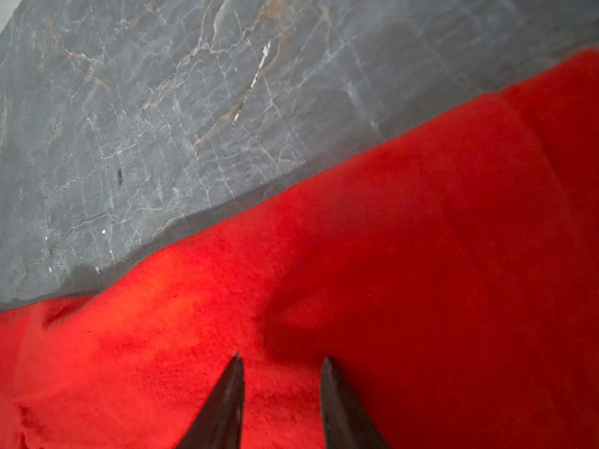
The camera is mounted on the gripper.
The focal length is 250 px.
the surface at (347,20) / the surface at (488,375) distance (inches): 4.5
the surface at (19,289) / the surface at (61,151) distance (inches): 5.7
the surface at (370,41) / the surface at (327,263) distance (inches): 2.9
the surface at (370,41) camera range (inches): 3.5
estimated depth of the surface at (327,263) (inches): 3.6
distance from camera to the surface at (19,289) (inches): 8.7
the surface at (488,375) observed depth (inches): 2.9
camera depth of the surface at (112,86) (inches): 5.9
